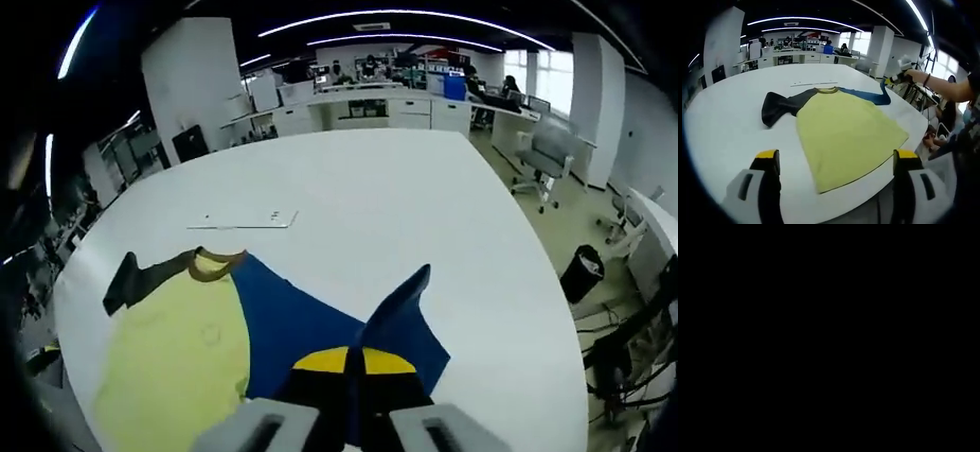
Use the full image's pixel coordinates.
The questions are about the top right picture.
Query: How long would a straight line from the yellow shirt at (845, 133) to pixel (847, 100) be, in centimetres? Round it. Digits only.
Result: 19
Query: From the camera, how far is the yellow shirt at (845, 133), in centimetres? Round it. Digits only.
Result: 29
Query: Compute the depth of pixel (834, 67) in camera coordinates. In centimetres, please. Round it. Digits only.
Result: 98
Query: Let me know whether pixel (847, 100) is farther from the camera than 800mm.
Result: No.
